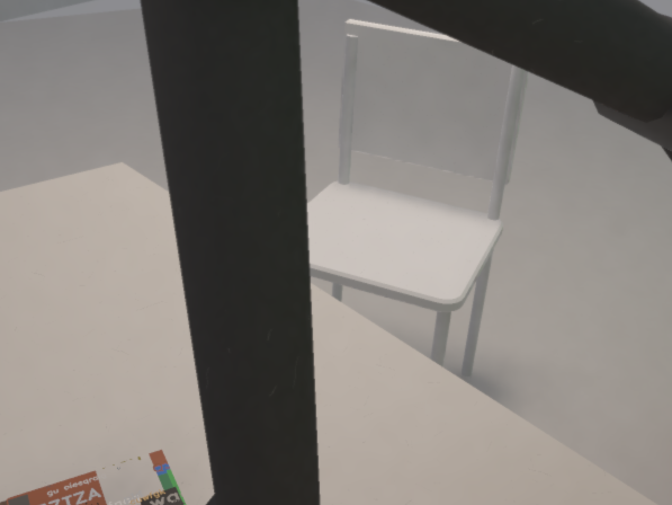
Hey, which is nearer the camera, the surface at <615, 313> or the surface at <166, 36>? the surface at <166, 36>
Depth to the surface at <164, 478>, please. ~68.5cm
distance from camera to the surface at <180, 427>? ~77.3cm
